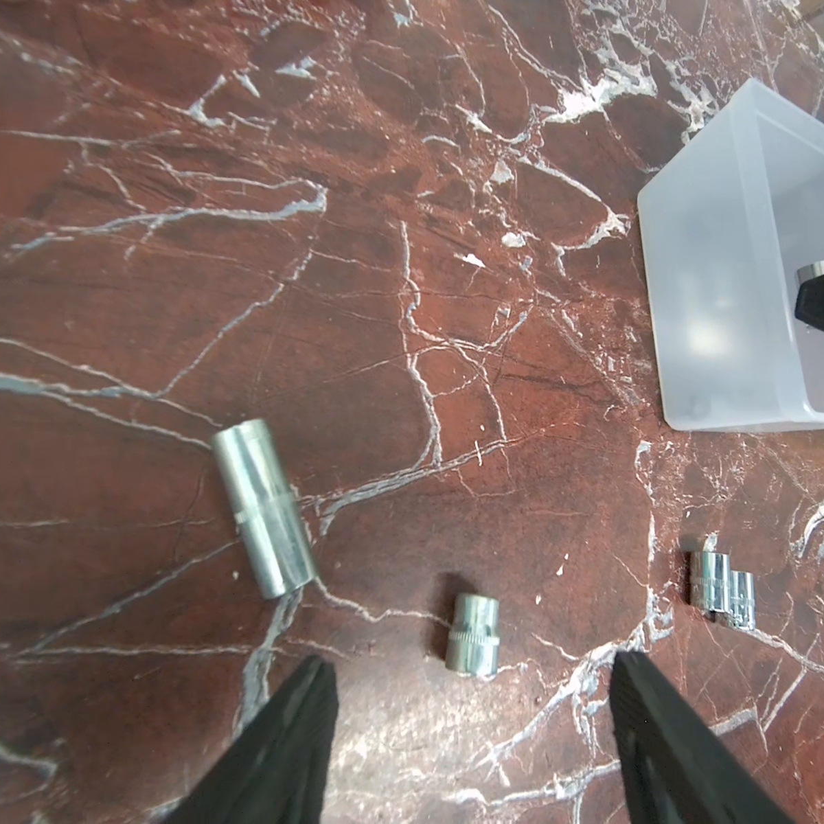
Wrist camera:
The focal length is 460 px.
I'm trying to figure out the layout here. Is the short socket near (x=475, y=635) on the left or the right of the long socket near (x=267, y=509) in the photo?
A: left B: right
B: right
To reach the short socket near (x=475, y=635), which vertical direction in the picture must the long socket near (x=267, y=509) travel?
A: up B: down
B: down
From this view, does the short socket near (x=475, y=635) appear narrower than 4 centimeters?
A: Yes B: No
A: Yes
